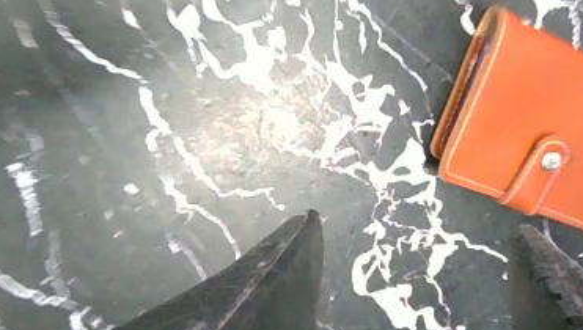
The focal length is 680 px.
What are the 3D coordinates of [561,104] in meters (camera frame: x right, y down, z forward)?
(0.124, -0.028, 0.296)

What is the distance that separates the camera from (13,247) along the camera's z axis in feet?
0.871

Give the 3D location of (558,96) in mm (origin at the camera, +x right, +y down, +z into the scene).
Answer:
(122, -31, 294)

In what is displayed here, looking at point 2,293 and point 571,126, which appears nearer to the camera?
point 2,293

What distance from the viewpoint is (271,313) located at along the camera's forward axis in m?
0.103

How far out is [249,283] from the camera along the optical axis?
10.5 centimetres

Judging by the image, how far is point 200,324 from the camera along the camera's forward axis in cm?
8.9

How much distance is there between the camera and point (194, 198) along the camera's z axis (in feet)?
0.915

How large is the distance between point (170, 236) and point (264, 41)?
0.085 meters

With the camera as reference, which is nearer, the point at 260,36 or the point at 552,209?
the point at 260,36

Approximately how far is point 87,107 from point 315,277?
146 millimetres

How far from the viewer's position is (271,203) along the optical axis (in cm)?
28.9

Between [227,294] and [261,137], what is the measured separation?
0.181m

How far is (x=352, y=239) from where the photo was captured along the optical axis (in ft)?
1.000

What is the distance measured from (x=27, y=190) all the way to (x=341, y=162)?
0.388 ft

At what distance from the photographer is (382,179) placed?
30.1 centimetres

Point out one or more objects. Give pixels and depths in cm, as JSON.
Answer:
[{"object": "wallet", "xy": [541, 120], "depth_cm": 29.5}]
